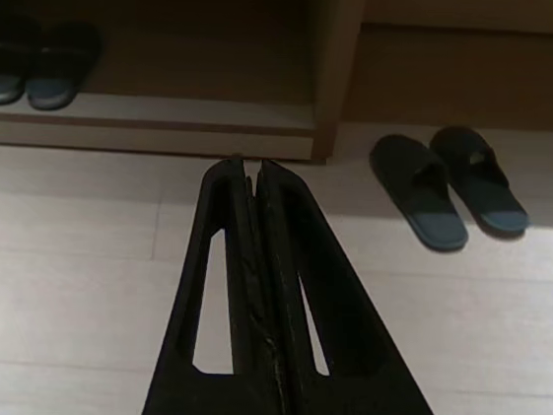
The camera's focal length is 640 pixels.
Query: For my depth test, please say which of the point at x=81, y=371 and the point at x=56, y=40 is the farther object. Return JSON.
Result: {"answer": "point at x=56, y=40"}
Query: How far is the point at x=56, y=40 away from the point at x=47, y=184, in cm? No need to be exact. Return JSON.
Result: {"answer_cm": 32}
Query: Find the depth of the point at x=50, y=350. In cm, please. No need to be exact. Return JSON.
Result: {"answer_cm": 83}
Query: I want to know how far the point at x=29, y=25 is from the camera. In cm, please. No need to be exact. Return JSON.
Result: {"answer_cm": 122}
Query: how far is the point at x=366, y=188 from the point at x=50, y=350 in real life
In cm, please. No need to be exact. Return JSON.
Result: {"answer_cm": 60}
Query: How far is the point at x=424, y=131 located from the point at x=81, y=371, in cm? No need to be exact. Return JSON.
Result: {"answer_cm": 79}
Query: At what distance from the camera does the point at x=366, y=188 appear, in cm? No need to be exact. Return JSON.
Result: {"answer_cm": 114}
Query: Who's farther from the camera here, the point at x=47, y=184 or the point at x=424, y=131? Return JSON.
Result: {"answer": "point at x=424, y=131"}
